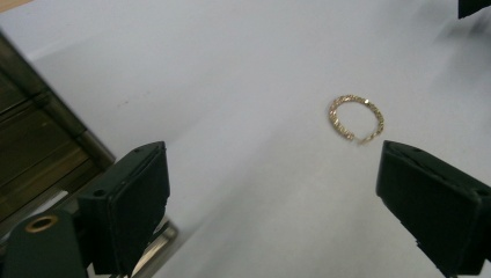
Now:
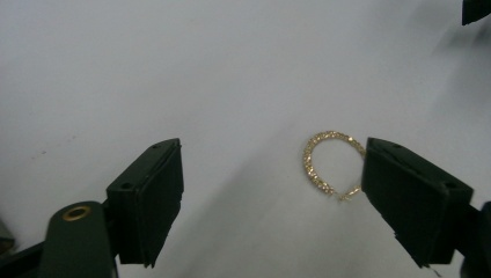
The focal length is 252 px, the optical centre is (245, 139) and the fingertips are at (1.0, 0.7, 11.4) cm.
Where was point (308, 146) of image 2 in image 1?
[333, 105]
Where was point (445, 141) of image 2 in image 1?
[443, 107]
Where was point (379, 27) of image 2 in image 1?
[387, 21]
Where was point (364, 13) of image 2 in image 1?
[374, 10]
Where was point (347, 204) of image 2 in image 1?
[365, 147]
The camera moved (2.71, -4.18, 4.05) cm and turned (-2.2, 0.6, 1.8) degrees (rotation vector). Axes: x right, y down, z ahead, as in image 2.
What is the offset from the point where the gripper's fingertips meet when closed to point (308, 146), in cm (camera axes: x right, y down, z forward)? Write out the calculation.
In image 1: (333, 105)
Lens distortion: small
Without the rotation = (333, 105) rotated by (2.2, -0.6, -1.8) degrees = (329, 93)
Parallax in y = 93 − 146 = -53 px
Pixels from centre = 93 − 139 = -46 px
Depth = (focal length × move down − pixels from centre × move ahead) / parallax = (252 × (-4.18) − (-46) × 4.05) / (-53) = (-1053.36 − (-186.3)) / (-53) = -867.06 / (-53) = 16.4 cm
Right of the camera = (x − centre x) × depth / focal length = (308 − 245) × 16.4 / 252 = 4.1 cm
Down from the camera = (y − centre y) × depth / focal length = (146 − 139) × 16.4 / 252 = 0.5 cm
From the fingertips = (right, down, depth) − fingertips = (4.1, 0.5, 16.4) − (1.0, 0.7, 11.4) = (3.1, -0.2, 5.0) cm
Between the fingers? no
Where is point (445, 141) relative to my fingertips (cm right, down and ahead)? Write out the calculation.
In image 1: (443, 107)
Lens distortion: small
Without the rotation = (443, 107) rotated by (2.2, -0.6, -1.8) degrees = (439, 91)
Parallax in y = 91 − 141 = -50 px
Pixels from centre = 91 − 139 = -48 px
Depth = (focal length × move down − pixels from centre × move ahead) / parallax = (252 × (-4.18) − (-48) × 4.05) / (-50) = (-1053.36 − (-194.4)) / (-50) = -858.96 / (-50) = 17.2 cm
Right of the camera = (x − centre x) × depth / focal length = (445 − 245) × 17.2 / 252 = 13.7 cm
Down from the camera = (y − centre y) × depth / focal length = (141 − 139) × 17.2 / 252 = 0.1 cm
From the fingertips = (right, down, depth) − fingertips = (13.7, 0.1, 17.2) − (1.0, 0.7, 11.4) = (12.7, -0.6, 5.8) cm
Between the fingers? no
